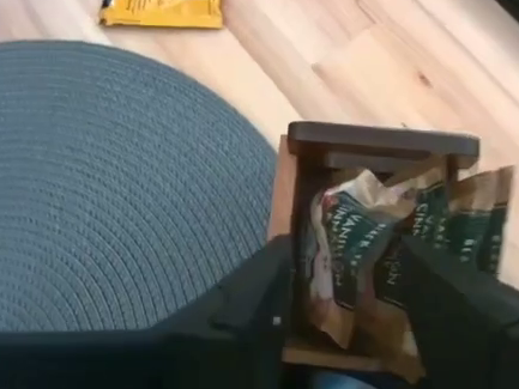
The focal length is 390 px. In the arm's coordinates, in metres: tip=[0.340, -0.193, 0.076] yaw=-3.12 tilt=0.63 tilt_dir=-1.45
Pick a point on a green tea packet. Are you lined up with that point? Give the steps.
Green tea packet: pixel (343, 253)
Spot straight below the gripper: (348, 257)
Error right in the image ≈ -0.002 m
Error up in the image ≈ 0.002 m
Image right, in the arm's axes = (cos(yaw), sin(yaw)) = (cos(-3.12), sin(-3.12)) = (-1.000, -0.022)
Image up, in the arm's axes = (-sin(yaw), cos(yaw)) = (0.022, -1.000)
Move = error right × image right + error up × image up = -0.002 × (-1.000, -0.022) + 0.002 × (0.022, -1.000) = (0.002, -0.002) m
Target = tip + move = (0.340, -0.193) + (0.002, -0.002) = (0.342, -0.195) m
Length of the move = √(0.002² + (-0.002)²) = 0.003 m
Lined up (within 0.02 m)? 0.003 < 0.02, so yes
